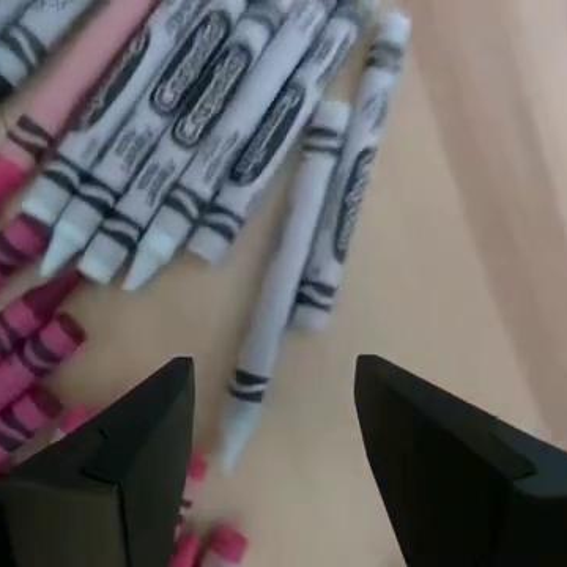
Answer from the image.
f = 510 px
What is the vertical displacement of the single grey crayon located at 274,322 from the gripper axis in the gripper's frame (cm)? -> Shift 0.3 centimetres up to line up.
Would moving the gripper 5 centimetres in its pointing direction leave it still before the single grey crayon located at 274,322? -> No
